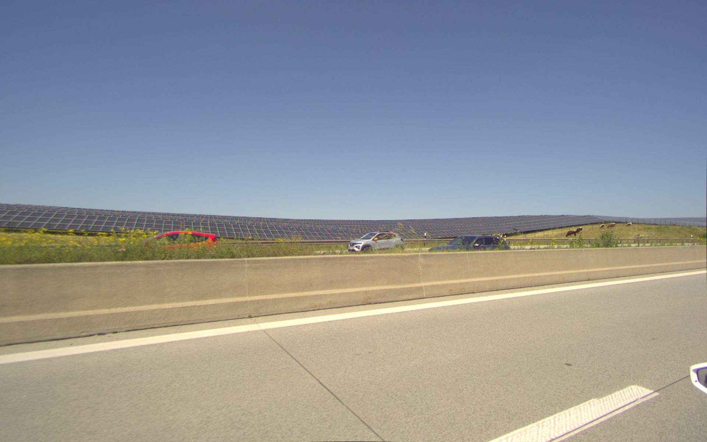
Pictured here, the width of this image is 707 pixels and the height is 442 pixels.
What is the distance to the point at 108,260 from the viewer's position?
4933 millimetres

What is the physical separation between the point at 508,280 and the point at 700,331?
3.99 metres

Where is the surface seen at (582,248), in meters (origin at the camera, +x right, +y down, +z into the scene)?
(6.92, 0.74, 11.09)

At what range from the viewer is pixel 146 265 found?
516 cm

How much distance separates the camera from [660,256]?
1373 centimetres

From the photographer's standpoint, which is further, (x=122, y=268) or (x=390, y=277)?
(x=390, y=277)

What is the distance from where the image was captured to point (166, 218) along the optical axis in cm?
5004

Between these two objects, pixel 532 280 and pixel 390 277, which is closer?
pixel 390 277

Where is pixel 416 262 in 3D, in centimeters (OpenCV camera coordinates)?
(128, 78, 767)

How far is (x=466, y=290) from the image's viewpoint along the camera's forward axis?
26.9ft

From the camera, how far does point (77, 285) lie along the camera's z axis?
15.5ft

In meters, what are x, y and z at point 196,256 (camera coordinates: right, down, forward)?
(-2.62, 0.51, 5.93)

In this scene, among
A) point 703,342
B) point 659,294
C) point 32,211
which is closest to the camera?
point 703,342

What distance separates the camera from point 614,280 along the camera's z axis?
10.1 m

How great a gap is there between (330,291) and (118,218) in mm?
49962

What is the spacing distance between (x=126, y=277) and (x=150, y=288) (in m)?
0.34

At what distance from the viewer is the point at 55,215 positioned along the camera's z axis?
142 ft

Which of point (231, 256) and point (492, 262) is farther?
point (492, 262)

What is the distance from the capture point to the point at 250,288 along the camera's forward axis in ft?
19.0

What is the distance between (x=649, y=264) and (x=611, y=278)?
417 cm

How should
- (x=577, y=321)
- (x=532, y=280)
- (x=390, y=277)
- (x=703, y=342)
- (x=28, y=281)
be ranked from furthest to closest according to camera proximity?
(x=532, y=280) > (x=390, y=277) > (x=577, y=321) > (x=703, y=342) > (x=28, y=281)

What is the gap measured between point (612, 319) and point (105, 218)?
175 ft

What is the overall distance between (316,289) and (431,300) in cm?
227
